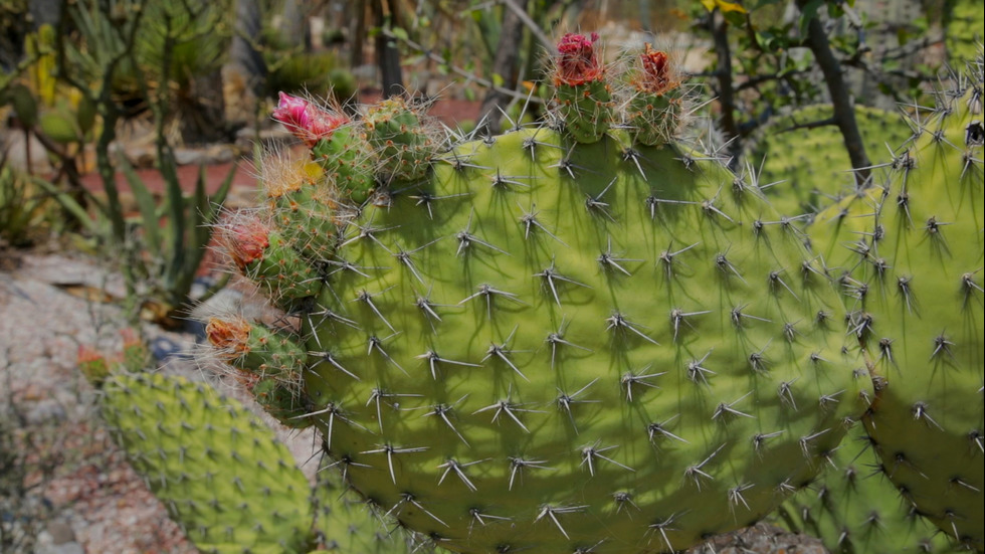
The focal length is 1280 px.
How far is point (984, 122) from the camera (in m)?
0.744
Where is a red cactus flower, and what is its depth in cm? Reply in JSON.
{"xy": [307, 119], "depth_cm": 70.5}
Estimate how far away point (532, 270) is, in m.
0.712
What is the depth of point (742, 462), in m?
0.741
